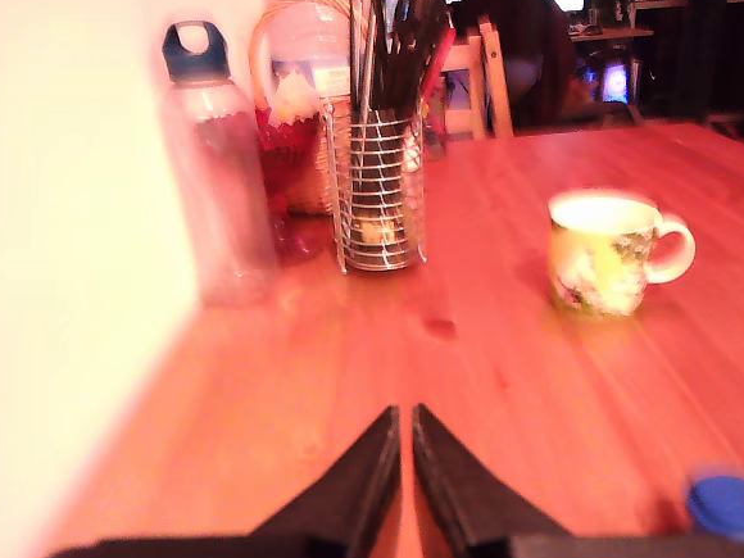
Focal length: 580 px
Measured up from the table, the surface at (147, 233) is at 72 mm.
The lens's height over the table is 233 mm.
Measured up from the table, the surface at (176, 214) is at 67 mm.
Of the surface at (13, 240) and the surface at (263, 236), the surface at (13, 240) is higher.
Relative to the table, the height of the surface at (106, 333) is 39 mm.
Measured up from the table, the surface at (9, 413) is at 48 mm.
